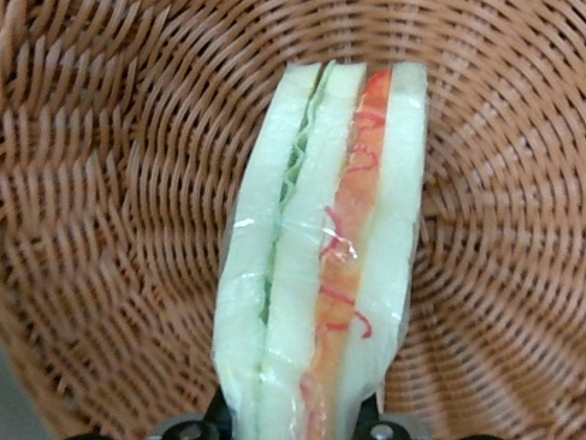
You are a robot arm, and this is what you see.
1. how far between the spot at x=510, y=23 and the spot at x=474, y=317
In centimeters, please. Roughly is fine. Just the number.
11
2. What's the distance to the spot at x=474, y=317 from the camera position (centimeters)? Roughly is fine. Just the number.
21
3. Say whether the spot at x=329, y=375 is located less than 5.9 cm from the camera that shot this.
Nope.
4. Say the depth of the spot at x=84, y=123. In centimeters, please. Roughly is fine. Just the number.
22
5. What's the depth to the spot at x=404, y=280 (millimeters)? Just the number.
141
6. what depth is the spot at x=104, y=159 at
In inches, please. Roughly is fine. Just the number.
9
